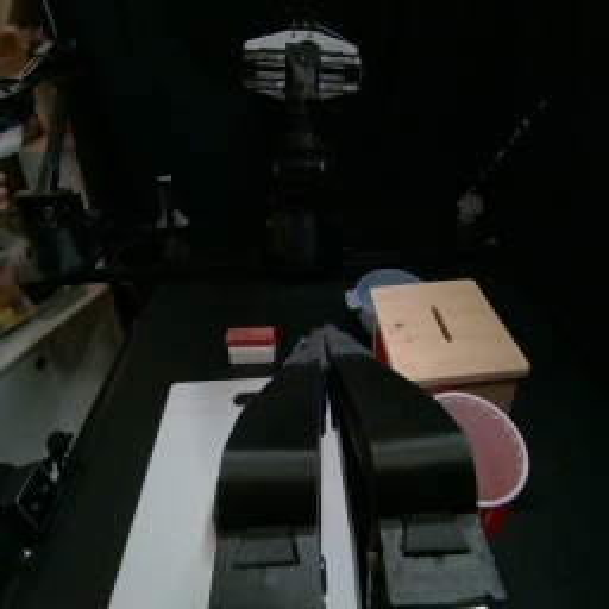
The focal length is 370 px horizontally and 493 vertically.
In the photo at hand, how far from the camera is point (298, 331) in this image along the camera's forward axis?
61.5 cm

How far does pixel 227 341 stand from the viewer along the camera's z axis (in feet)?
1.839

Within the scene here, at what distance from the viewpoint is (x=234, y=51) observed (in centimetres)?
78.3

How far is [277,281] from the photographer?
717 millimetres

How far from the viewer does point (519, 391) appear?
0.518 m
